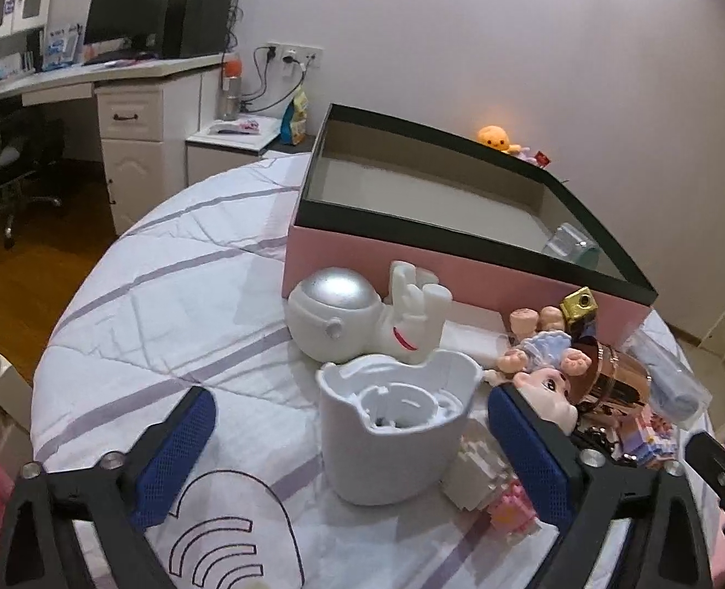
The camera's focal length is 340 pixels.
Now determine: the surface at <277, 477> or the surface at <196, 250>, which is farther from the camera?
The surface at <196, 250>
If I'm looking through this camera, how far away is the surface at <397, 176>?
13.2 in
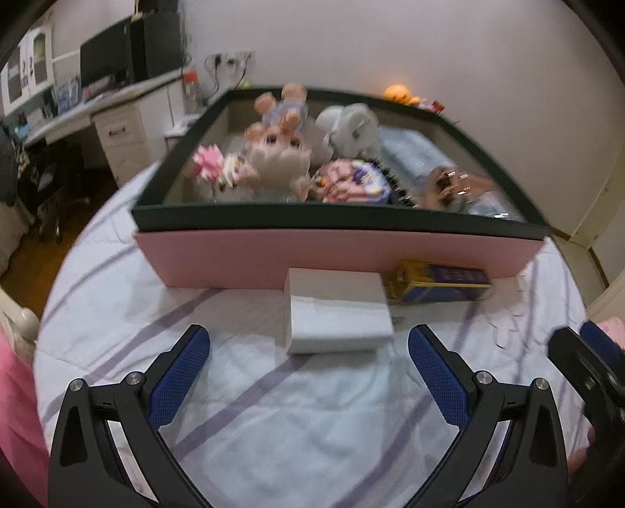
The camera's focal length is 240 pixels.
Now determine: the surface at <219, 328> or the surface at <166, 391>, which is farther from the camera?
The surface at <219, 328>
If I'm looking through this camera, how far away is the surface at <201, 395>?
3.6 in
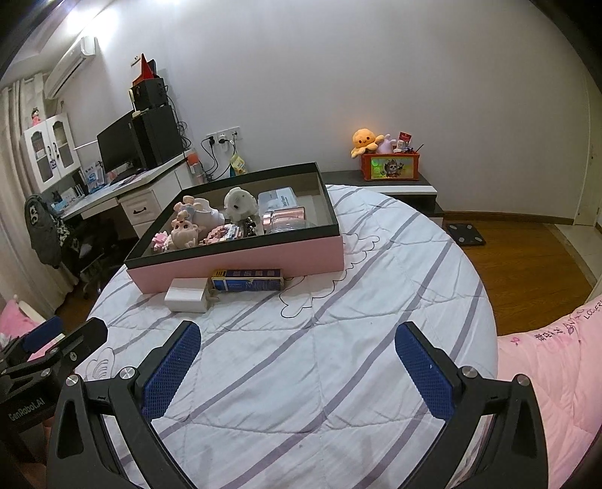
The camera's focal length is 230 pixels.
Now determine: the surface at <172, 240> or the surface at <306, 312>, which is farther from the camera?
The surface at <172, 240>
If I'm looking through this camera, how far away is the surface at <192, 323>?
4.0 in
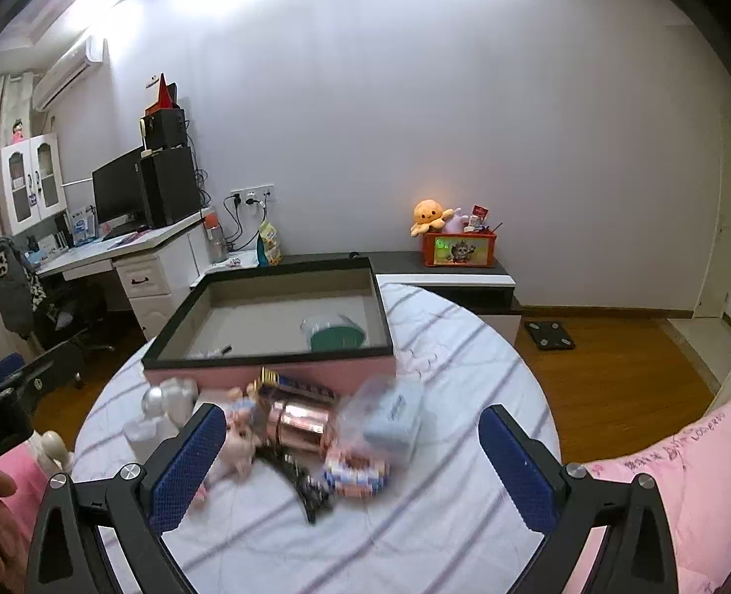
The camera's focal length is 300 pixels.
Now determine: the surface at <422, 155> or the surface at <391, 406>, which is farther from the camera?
The surface at <422, 155>
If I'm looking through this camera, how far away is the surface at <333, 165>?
53.8 in
